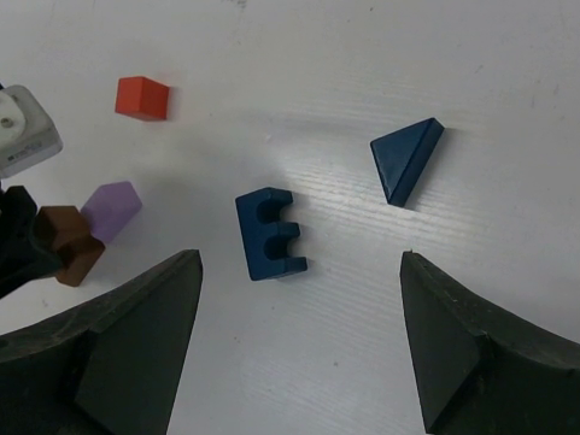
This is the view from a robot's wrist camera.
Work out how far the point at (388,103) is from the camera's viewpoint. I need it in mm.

About 308mm from the camera.

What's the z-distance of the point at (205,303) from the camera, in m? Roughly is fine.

0.37m from the camera.

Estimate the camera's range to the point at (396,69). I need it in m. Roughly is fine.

I'd say 0.31m.

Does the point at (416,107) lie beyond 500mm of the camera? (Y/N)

N

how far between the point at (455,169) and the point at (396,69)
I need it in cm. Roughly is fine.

About 8cm apart.

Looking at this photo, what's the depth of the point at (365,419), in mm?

Maybe 305mm.

